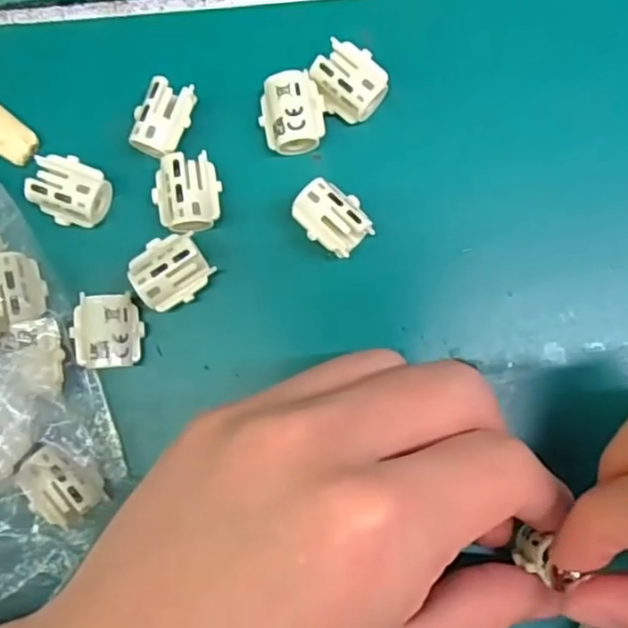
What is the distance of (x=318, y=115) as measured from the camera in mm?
194

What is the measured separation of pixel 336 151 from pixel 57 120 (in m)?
0.089

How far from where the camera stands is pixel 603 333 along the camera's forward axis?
19.8 cm

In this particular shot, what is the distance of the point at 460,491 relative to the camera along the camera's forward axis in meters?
0.136

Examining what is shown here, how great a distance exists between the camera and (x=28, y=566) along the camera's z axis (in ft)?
0.630

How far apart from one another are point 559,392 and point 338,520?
0.106 m

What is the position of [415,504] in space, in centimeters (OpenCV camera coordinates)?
(2.0, 3.8, 12.7)

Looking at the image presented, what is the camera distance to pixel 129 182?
7.94 inches

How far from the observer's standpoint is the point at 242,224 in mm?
202

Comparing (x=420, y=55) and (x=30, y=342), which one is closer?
(x=30, y=342)

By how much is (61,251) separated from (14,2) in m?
0.085

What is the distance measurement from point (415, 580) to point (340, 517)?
21 millimetres

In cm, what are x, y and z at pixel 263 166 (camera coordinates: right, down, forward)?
(-1.6, -4.6, 20.1)

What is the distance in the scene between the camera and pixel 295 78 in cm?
19.4

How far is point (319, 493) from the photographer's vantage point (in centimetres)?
12.2

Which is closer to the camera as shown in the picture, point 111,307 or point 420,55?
point 111,307

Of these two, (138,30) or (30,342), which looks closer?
(30,342)

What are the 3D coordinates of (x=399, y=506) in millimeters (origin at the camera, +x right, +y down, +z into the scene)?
(16, 37, 124)

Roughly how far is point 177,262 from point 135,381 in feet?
0.131

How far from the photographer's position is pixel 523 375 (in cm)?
19.7
